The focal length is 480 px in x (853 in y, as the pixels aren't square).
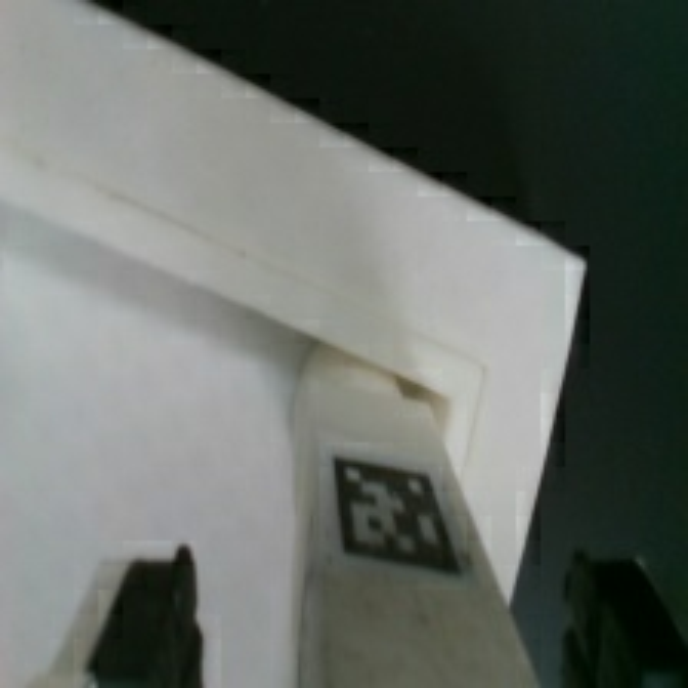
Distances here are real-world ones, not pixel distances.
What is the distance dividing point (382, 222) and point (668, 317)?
105 mm

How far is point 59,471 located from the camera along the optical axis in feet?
0.413

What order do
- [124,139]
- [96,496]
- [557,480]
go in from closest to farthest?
[124,139]
[96,496]
[557,480]

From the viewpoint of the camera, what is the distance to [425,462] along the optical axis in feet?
0.342

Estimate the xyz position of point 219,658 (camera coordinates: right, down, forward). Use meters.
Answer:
(-0.042, 0.058, 0.158)

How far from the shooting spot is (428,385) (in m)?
0.121

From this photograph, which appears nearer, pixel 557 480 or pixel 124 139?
pixel 124 139

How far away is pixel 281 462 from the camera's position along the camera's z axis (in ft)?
0.489

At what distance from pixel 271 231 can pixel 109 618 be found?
5.7cm

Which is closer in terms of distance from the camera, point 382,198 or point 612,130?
point 382,198

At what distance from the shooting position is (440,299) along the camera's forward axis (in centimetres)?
11.7

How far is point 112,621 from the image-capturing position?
0.071 metres

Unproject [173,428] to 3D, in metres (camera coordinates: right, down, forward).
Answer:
(-0.052, 0.015, 0.143)

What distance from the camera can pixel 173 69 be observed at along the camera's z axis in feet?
0.338

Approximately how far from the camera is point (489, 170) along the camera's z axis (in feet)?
0.467

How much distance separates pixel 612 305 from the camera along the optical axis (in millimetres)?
154

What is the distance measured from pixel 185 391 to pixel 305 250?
0.171 ft

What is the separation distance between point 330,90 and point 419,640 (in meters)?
0.091

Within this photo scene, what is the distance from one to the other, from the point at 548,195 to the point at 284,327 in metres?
0.082

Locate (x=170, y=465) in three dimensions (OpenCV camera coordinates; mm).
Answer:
(-53, 21, 145)

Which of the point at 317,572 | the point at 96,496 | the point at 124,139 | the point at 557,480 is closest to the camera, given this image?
the point at 317,572

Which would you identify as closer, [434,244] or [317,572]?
[317,572]

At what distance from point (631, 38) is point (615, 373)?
0.058 metres
